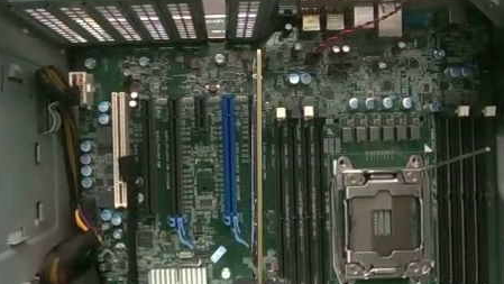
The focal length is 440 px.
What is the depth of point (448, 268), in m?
0.344
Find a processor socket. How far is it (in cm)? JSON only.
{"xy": [381, 204], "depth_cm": 34.3}
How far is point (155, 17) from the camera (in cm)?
27.6
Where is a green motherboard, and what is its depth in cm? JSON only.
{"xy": [366, 109], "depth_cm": 34.6}
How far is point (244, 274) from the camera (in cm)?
34.5
